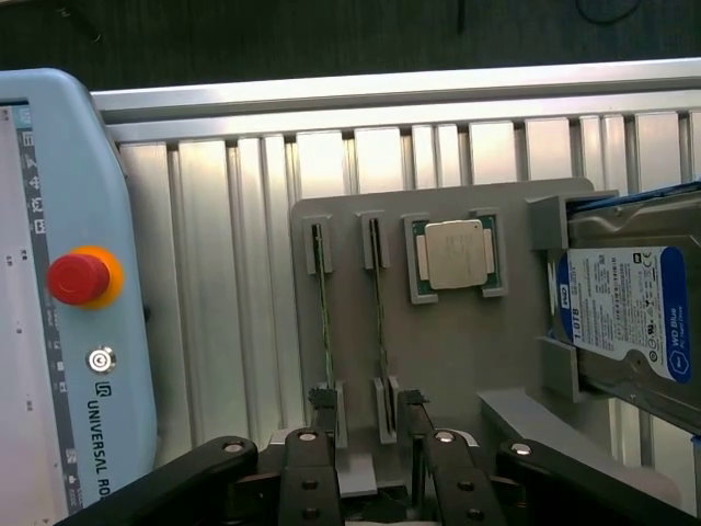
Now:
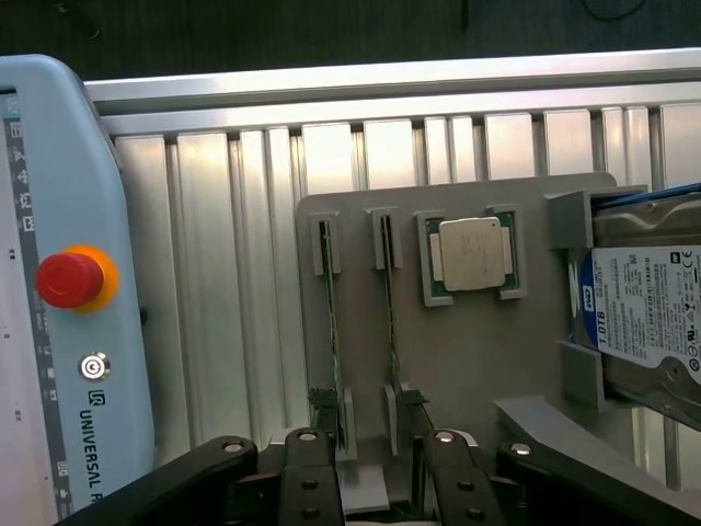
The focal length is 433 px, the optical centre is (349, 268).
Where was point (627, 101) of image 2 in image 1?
[603, 110]
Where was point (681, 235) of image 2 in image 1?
[643, 237]
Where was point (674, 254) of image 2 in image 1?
[636, 255]
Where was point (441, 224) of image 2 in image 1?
[427, 226]
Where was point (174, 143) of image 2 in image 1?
[176, 149]
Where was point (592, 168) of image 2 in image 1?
[570, 173]
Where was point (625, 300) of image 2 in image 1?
[596, 298]
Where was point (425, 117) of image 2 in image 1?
[413, 125]
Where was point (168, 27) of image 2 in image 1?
[168, 31]
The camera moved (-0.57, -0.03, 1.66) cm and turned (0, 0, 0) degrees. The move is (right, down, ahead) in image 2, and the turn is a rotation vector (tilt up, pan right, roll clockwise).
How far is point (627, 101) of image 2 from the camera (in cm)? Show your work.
Match in image 1: (603, 110)
Lens distortion: small
With the camera's turn undone = (603, 110) rotated by (0, 0, 0) degrees = (603, 110)
Shift in x = 603 - 627 = -24 px
Pixels from centre = 603 - 349 = 254 px
Depth = (focal length * move right - pixels from centre * move ahead) / shift = (433 * (-0.57) - 254 * 1.66) / (-24) = (-246.81 - 421.64) / (-24) = -668.45 / (-24) = 27.9 cm
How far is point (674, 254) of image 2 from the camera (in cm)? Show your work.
Match in image 1: (636, 255)
Lens distortion: small
With the camera's turn undone = (636, 255) rotated by (0, 0, 0) degrees = (636, 255)
Shift in x = 636 - 674 = -38 px
Pixels from centre = 636 - 349 = 287 px
Depth = (focal length * move right - pixels from centre * move ahead) / shift = (433 * (-0.57) - 287 * 1.66) / (-38) = (-246.81 - 476.42) / (-38) = -723.23 / (-38) = 19.0 cm
